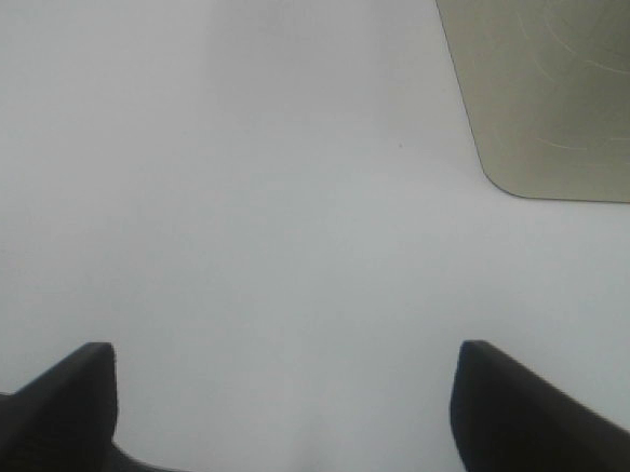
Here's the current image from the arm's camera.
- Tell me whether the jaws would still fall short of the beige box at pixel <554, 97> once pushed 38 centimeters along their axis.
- no
